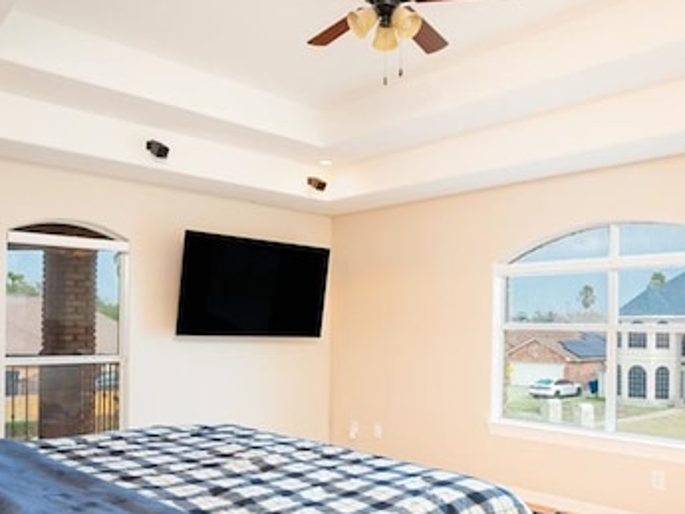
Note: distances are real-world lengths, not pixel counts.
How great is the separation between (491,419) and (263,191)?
97.7 inches

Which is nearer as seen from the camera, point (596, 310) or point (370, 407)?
point (596, 310)

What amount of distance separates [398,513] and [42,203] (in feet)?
11.7

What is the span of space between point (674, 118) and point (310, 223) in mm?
3205

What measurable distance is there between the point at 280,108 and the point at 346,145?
0.53 metres

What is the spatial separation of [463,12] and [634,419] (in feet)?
9.11

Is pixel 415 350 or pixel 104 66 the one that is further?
pixel 415 350

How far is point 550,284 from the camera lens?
471 centimetres

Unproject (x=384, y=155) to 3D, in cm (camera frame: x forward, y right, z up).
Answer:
(507, 32, 76)

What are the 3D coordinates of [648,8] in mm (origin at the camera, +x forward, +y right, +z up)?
(3172, 1444, 1159)

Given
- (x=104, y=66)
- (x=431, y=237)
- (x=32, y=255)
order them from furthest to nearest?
(x=431, y=237), (x=32, y=255), (x=104, y=66)

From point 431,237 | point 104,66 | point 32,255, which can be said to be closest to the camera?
point 104,66

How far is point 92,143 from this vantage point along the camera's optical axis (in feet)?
13.8

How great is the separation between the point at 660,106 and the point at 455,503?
2757 mm

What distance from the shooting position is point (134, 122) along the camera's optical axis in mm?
4336

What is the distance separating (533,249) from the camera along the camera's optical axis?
188 inches

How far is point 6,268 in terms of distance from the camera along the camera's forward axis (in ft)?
13.9

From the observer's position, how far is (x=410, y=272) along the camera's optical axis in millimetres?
5435

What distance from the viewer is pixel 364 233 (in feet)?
19.1

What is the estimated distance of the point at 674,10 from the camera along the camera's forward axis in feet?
10.2

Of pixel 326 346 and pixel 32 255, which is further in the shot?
pixel 326 346

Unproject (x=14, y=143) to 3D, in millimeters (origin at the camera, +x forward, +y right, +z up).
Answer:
(3924, -1937, 657)

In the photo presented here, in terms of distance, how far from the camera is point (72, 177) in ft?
14.9
